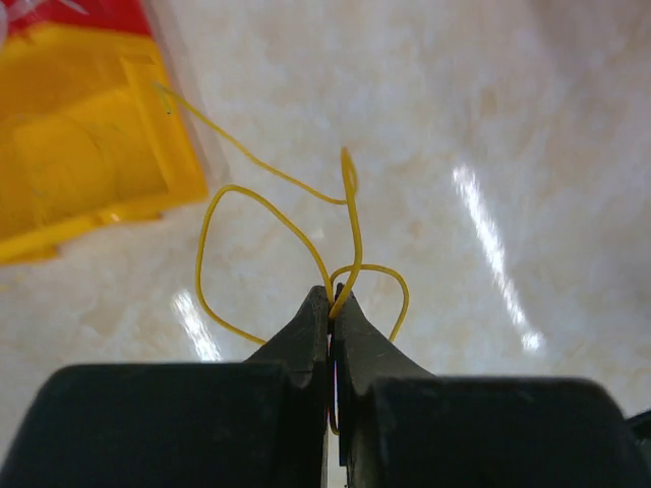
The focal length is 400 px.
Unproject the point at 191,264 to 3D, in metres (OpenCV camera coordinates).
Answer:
(-0.109, 0.016, 0.312)

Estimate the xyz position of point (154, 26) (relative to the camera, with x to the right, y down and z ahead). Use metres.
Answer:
(-0.134, -0.165, 0.297)

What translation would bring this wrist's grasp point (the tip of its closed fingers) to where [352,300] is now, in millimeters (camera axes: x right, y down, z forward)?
(6, -2, -23)

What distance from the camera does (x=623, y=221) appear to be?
29.6 cm

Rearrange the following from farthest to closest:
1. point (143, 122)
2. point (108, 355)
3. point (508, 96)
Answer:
point (108, 355), point (508, 96), point (143, 122)

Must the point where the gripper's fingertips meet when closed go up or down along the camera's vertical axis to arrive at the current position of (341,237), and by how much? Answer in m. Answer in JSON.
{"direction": "up", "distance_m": 0.025}

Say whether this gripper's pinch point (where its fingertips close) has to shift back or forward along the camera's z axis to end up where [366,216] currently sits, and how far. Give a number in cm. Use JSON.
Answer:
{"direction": "forward", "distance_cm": 15.4}

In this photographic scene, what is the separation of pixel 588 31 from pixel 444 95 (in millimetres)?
112

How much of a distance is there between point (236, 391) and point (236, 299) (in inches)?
11.39

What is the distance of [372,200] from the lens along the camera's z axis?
0.991ft

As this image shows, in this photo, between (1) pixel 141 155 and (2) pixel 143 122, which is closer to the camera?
(2) pixel 143 122

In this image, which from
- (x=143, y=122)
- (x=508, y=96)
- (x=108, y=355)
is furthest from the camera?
(x=108, y=355)

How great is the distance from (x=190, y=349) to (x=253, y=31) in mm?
251

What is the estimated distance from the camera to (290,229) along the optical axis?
0.31 meters

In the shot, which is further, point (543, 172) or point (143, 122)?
point (543, 172)

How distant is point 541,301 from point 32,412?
0.33m

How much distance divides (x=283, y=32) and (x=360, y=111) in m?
0.08

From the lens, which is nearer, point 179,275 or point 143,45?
point 143,45

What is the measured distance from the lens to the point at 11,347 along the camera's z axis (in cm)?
32.3

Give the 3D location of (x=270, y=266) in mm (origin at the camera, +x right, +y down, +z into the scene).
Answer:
(-47, 17, 309)

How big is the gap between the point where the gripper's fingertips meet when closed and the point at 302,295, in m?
0.16

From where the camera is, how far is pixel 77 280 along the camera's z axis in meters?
0.32

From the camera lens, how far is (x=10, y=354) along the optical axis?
0.32 meters

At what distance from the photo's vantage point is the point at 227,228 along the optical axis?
30.8 centimetres

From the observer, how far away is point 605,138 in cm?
29.1

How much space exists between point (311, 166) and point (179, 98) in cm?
11.4

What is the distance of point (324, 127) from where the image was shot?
0.30 meters
